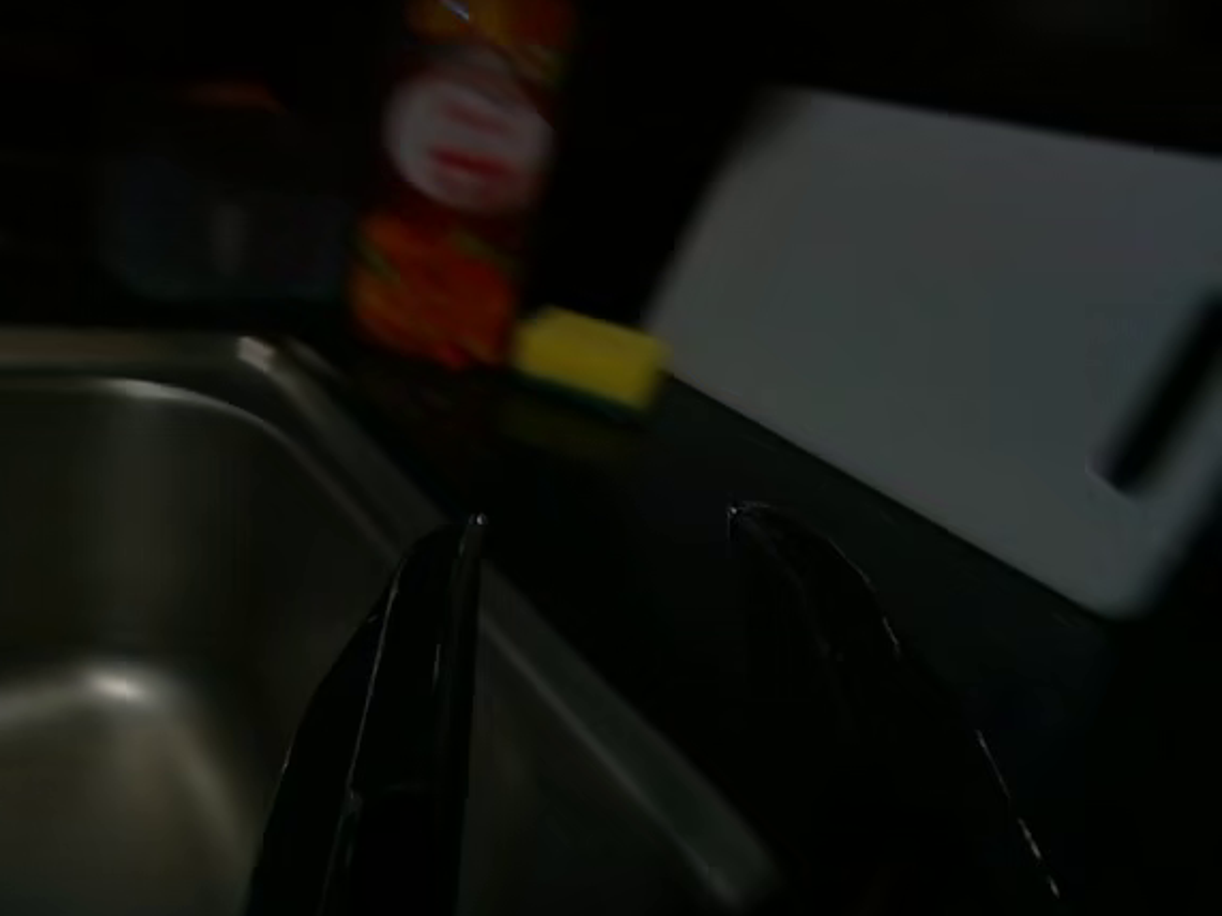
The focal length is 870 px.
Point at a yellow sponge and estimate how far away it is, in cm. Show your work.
Location: (606, 362)
Opposite edges: (519, 334), (657, 380)
Apparent size = √((657 - 519)² + (380 - 334)²) = 145 px
Physical size ≈ 7.8 cm
Depth = focal length · physical size / apparent size = 870 · 7.8 / 145 = 46.8 cm
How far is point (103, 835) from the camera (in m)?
0.408
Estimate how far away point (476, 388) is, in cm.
45.3
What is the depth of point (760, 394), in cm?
52.0
